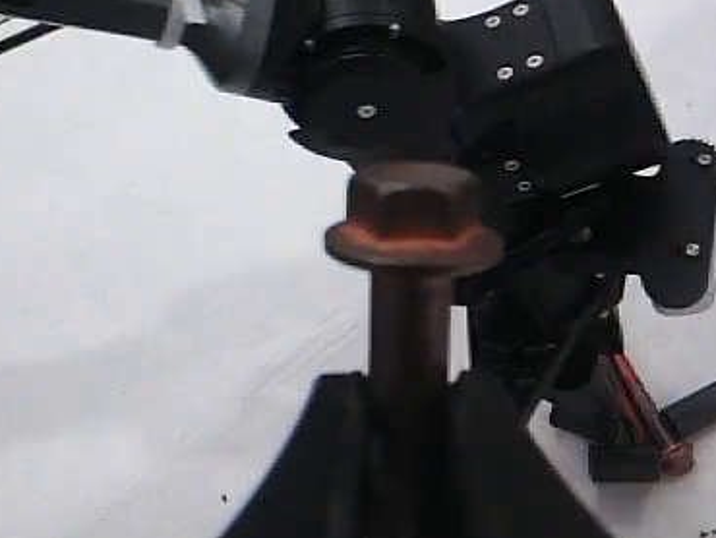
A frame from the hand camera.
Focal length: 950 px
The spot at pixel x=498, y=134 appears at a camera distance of 34cm.
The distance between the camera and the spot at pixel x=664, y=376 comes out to 52cm.
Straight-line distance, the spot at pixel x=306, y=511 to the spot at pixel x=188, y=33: 26cm.
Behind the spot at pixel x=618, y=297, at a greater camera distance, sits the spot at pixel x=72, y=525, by 12cm.
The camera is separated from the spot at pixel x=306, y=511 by 9cm.
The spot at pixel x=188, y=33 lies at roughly 32cm from the camera.
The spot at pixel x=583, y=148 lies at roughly 34cm from the camera.
